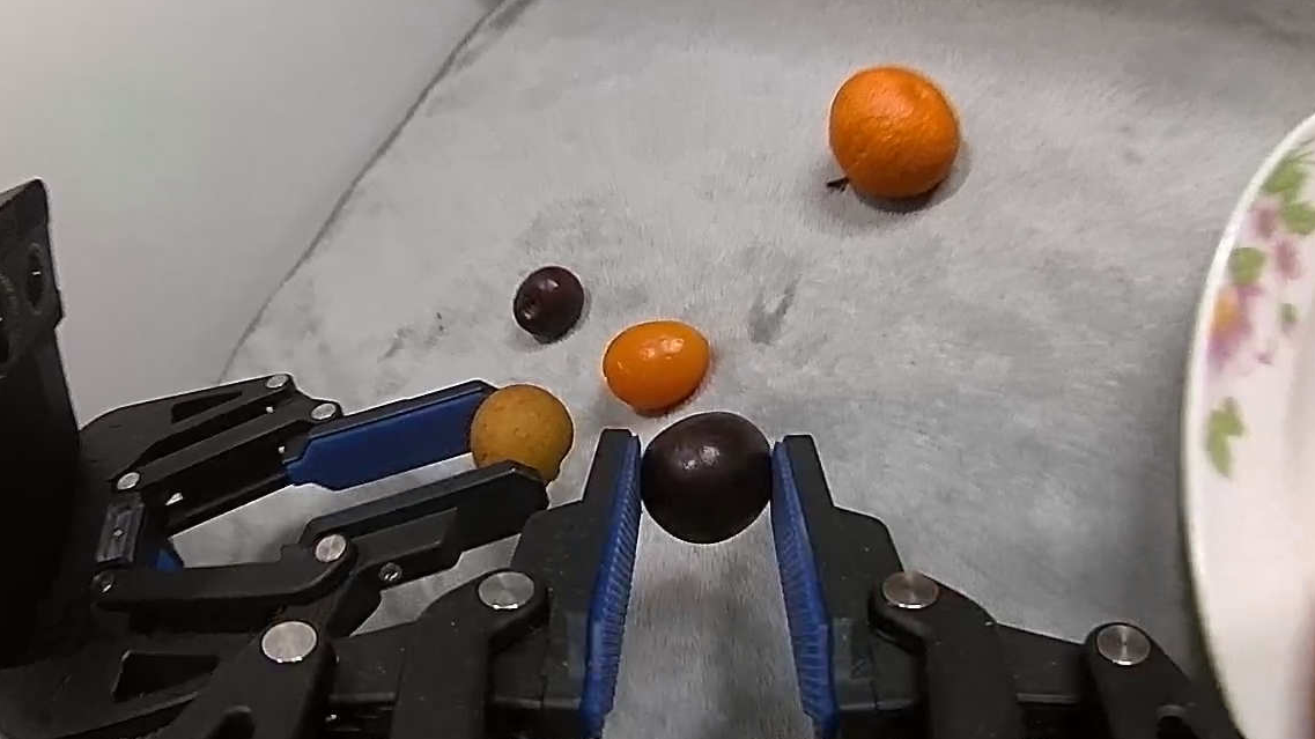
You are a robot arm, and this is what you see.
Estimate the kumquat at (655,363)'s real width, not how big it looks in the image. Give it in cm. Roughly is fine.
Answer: 3
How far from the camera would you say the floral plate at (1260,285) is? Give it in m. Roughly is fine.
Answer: 0.11
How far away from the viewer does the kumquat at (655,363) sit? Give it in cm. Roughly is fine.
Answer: 19
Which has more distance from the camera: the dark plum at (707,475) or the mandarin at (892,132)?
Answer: mandarin
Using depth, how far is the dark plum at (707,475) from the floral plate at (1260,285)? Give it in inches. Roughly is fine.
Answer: 5
